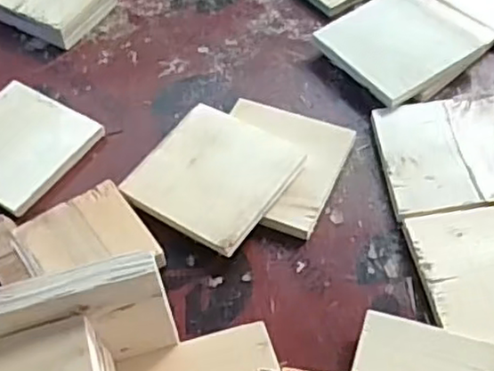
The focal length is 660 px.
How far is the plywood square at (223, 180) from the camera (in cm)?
42.8
